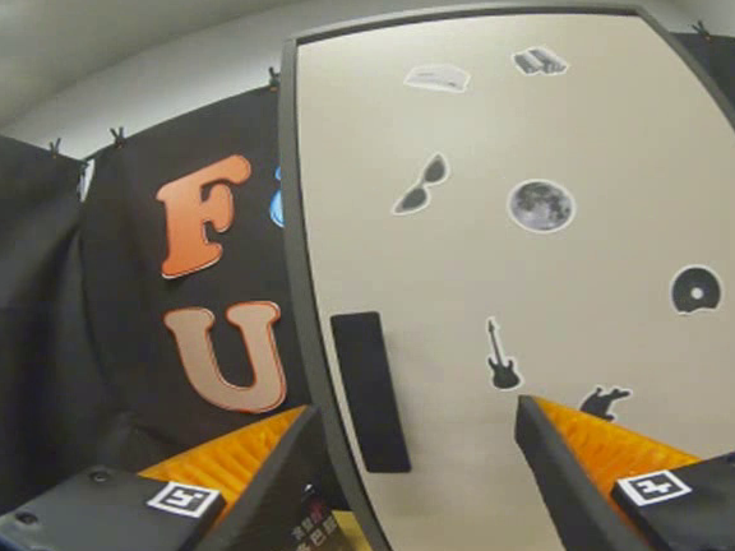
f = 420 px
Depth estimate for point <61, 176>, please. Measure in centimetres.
100.6
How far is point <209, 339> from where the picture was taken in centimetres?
89.7
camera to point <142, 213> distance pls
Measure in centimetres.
98.1
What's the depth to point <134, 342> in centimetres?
95.2
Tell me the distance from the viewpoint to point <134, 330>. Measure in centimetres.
95.5
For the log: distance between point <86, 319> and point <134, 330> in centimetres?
17.8
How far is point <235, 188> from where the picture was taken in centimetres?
90.3
